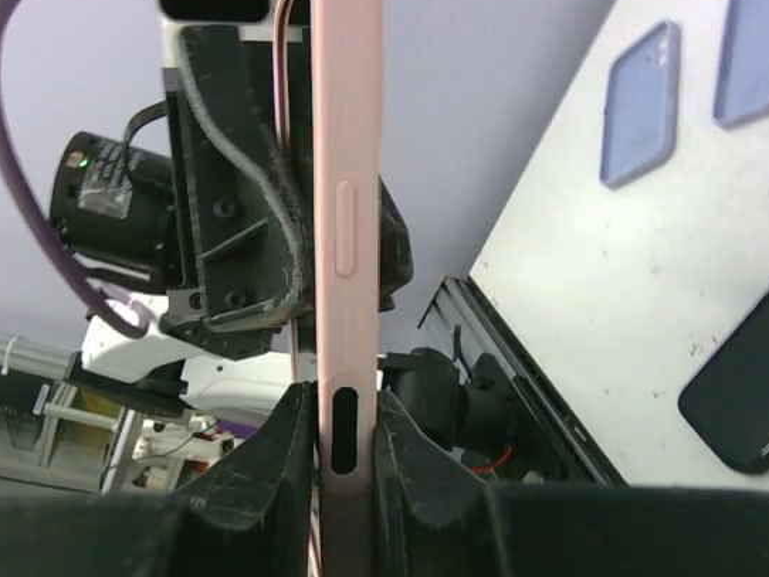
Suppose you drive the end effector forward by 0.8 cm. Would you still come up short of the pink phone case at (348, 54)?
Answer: Yes.
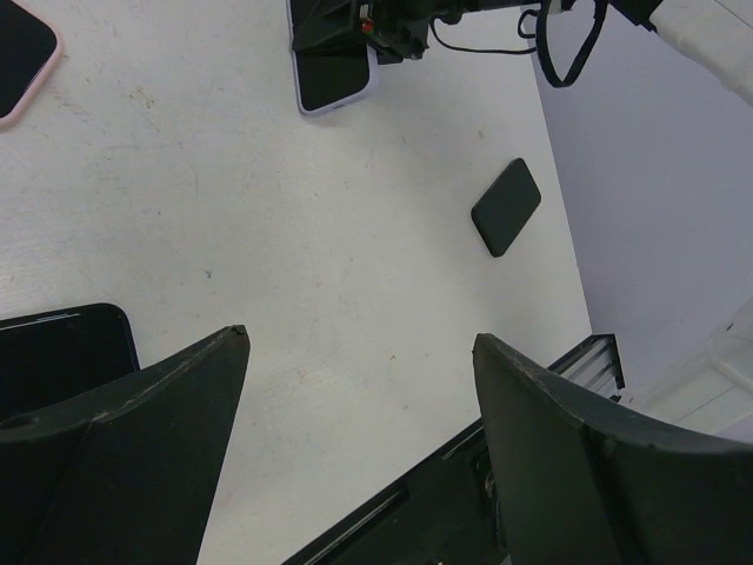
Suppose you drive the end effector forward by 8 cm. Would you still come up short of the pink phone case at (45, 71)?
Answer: Yes.
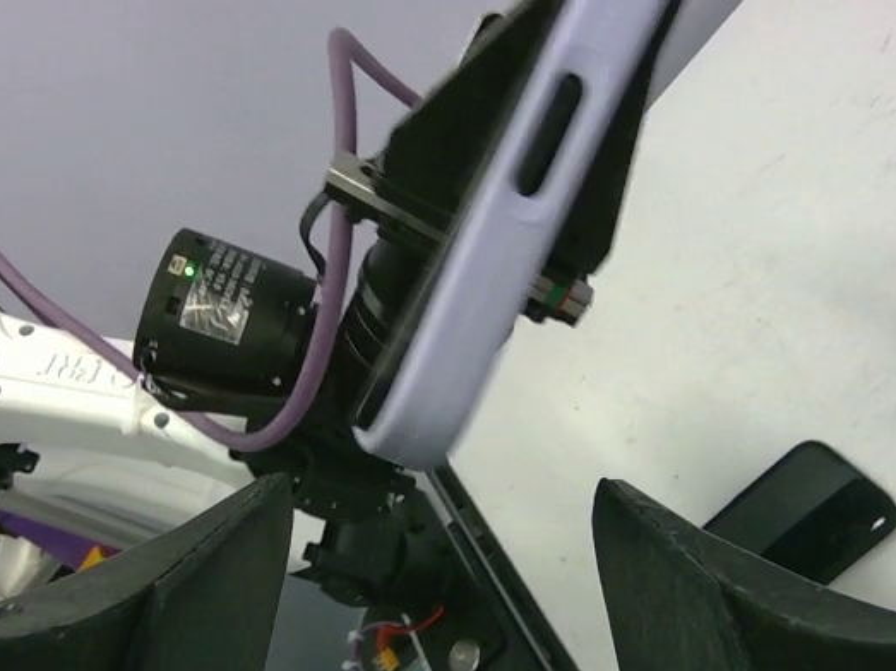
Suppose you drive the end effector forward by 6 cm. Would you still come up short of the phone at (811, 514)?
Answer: Yes.
